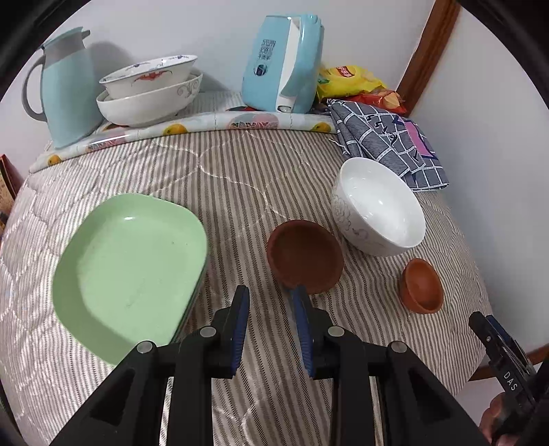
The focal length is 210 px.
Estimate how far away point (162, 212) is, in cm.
17.3
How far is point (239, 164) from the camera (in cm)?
26.5
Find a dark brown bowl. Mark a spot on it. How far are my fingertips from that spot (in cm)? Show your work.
Where the fingertips would meet: pixel (270, 293), depth ~ 13.1 cm
Dark brown bowl: pixel (304, 254), depth ~ 19.9 cm
Ahead = object depth - fingertip depth = 19.9 - 13.1 = 6.8 cm
Right of the fingertips ~ 3.2 cm
Down from the fingertips ~ -1.9 cm
Distance = sqrt(ahead**2 + right**2 + down**2) = sqrt(6.8**2 + 3.2**2 + (-1.9)**2) = 7.8 cm
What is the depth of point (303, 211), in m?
0.243
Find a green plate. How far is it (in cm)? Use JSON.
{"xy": [128, 274], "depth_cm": 16.0}
